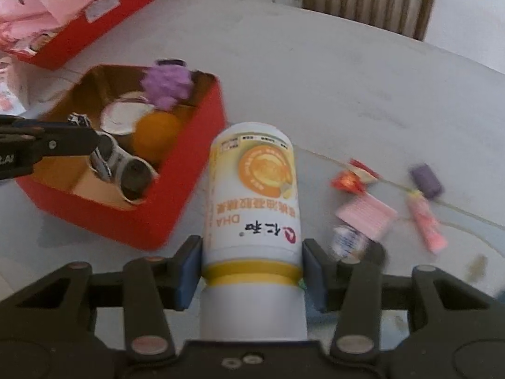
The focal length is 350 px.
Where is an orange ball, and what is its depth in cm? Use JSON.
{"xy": [156, 130], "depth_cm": 31.9}
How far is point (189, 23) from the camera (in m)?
0.575
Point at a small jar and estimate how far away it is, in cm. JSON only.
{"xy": [348, 242], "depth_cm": 27.4}
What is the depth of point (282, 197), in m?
0.137
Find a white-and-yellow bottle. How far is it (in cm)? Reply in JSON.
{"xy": [252, 191], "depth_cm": 13.5}
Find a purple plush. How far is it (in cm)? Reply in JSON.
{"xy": [166, 85], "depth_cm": 33.1}
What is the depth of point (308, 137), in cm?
37.5
